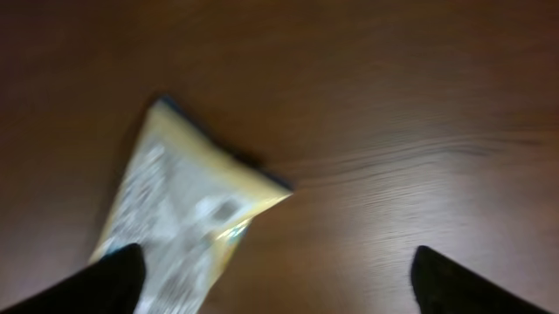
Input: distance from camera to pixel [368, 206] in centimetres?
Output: 28.2 centimetres.
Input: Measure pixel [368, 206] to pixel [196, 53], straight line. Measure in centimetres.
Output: 21.3 centimetres.
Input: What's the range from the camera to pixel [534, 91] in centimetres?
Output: 25.6 centimetres.
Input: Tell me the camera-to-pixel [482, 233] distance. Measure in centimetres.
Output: 29.6 centimetres.
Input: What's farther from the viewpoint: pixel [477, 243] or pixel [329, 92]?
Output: Pixel [477, 243].
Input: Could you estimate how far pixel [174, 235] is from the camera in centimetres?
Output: 25.3 centimetres.
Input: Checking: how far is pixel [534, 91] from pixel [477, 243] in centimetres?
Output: 16.0 centimetres.
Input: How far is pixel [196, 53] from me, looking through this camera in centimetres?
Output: 23.8 centimetres.
